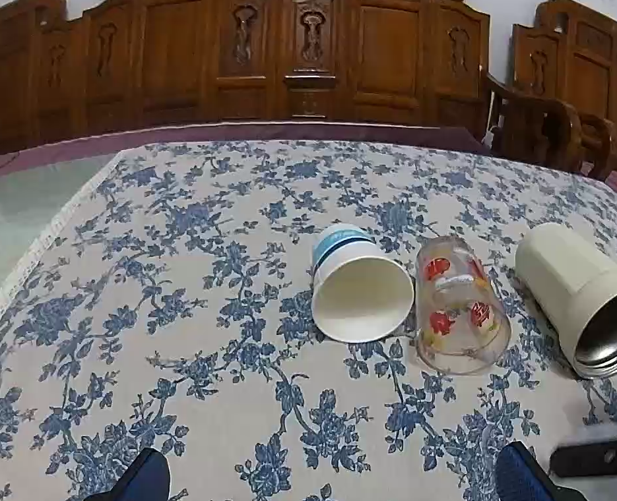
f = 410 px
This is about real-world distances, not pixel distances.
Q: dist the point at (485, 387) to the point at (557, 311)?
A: ~8.8 centimetres
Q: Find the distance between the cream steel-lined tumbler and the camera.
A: ~23.9 centimetres
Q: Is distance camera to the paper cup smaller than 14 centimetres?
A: nope
